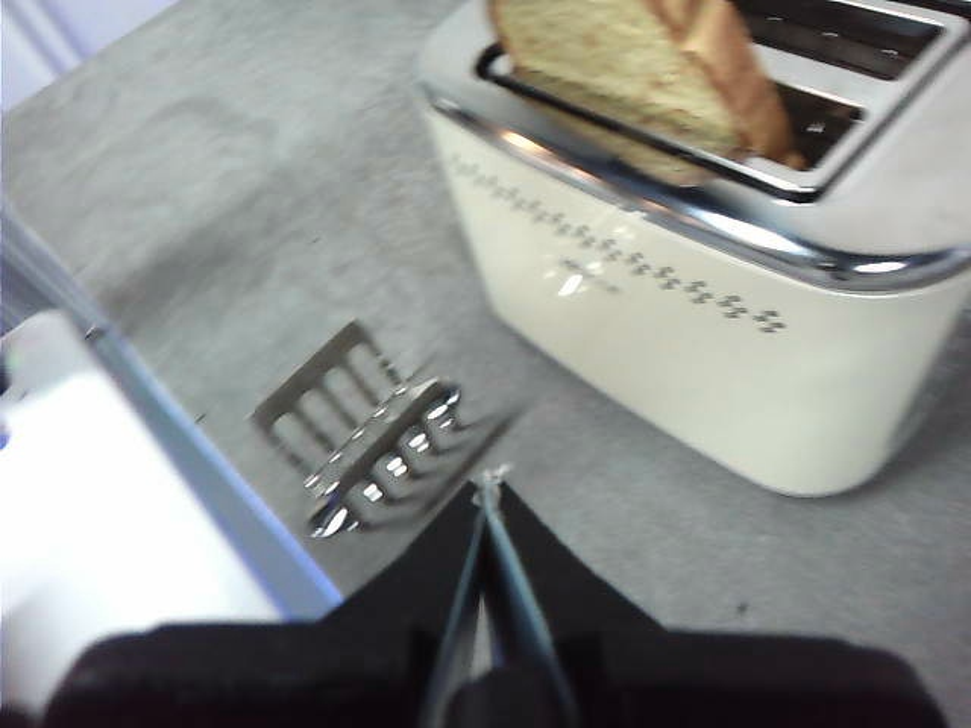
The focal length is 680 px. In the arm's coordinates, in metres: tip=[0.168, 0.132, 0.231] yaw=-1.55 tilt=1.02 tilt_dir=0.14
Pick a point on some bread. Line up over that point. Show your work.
Bread: at (669, 67)
Going straight down, the gripper lands at: (589, 705)
Error right in the picture ≈ 0.054 m
Error up in the picture ≈ 0.150 m
Picture right, in the arm's axes = (cos(yaw), sin(yaw)) = (cos(-1.55), sin(-1.55)) = (0.021, -1.000)
Picture up, in the arm's axes = (-sin(yaw), cos(yaw)) = (1.000, 0.021)
Move = error right × picture right + error up × picture up = 0.054 × (0.021, -1.000) + 0.150 × (1.000, 0.021) = (0.151, -0.051) m
Target = tip + move = (0.168, 0.132) + (0.151, -0.051) = (0.319, 0.081) m
Length of the move = √(0.151² + (-0.051)²) = 0.159 m
Already lined up (within 0.02 m)? 0.159 ≥ 0.02, so no
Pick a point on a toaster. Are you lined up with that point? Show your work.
Toaster: at (769, 310)
Going straight down, the gripper lands at: (589, 705)
Error right in the picture ≈ 0.079 m
Error up in the picture ≈ 0.089 m
Picture right, in the arm's axes = (cos(yaw), sin(yaw)) = (cos(-1.55), sin(-1.55)) = (0.021, -1.000)
Picture up, in the arm's axes = (-sin(yaw), cos(yaw)) = (1.000, 0.021)
Move = error right × picture right + error up × picture up = 0.079 × (0.021, -1.000) + 0.089 × (1.000, 0.021) = (0.091, -0.077) m
Target = tip + move = (0.168, 0.132) + (0.091, -0.077) = (0.259, 0.055) m
Length of the move = √(0.091² + (-0.077)²) = 0.119 m
Lined up (within 0.02 m)? 0.119 ≥ 0.02, so no
